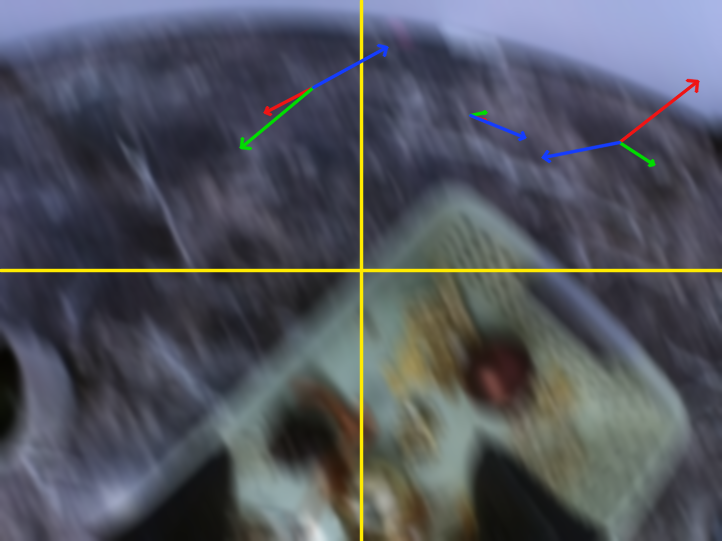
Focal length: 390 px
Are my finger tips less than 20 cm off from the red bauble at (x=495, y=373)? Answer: yes
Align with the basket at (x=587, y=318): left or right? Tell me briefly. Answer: Right, as far as I can tell.
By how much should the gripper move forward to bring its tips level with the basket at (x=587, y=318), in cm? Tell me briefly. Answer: 9 cm from the fingertips.
